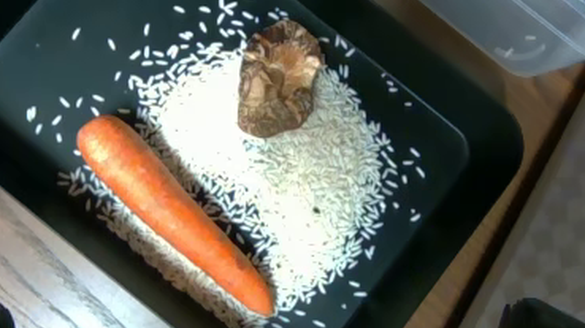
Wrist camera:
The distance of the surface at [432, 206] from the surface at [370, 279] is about 2.1 in.
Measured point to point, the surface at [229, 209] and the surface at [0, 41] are 6.2 in apart.
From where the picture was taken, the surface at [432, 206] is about 11.7 in away.
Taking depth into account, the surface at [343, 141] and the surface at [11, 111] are 7.2 in apart.
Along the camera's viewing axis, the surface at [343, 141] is 11.4 in out.
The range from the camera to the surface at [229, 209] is 11.1 in.
